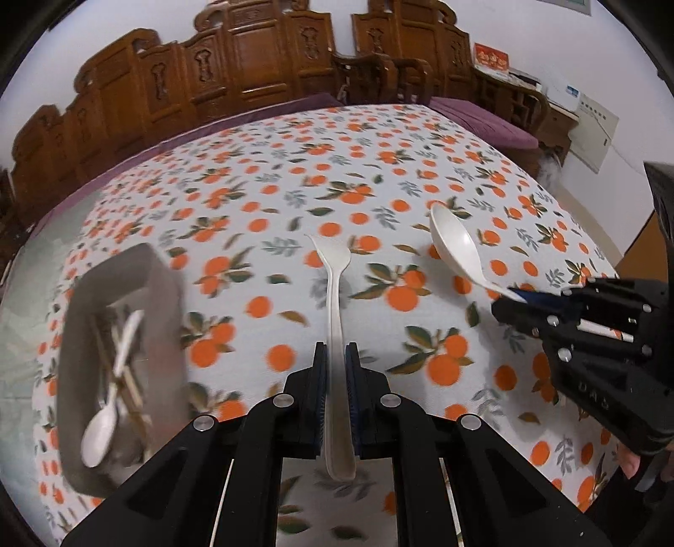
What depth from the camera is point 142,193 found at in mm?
345

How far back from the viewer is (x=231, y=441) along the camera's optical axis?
6.3 cm

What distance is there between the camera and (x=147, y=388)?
11.3cm

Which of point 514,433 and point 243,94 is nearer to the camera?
point 514,433

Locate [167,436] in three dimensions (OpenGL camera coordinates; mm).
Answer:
(-101, -90, -111)

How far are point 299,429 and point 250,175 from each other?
0.348 metres

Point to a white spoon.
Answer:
[101,429]

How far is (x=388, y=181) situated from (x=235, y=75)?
3.451 ft

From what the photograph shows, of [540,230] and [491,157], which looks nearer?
[540,230]

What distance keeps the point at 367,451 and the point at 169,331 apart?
0.576 feet

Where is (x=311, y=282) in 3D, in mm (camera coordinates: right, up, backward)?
(-21, 3, -218)

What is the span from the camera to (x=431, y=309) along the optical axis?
0.652 feet

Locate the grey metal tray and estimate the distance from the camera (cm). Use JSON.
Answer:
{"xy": [161, 286], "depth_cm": 17.5}

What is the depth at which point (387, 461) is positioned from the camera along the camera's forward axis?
5.32 inches

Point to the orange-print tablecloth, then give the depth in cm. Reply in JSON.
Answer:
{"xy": [378, 176], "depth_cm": 31.1}

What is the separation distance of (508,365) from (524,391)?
26 millimetres

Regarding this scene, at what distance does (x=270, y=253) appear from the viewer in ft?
0.783

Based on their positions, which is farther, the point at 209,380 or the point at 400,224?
the point at 400,224

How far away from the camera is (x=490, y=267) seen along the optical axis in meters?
0.221

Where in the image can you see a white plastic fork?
(335, 286)

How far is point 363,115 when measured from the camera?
47.4cm
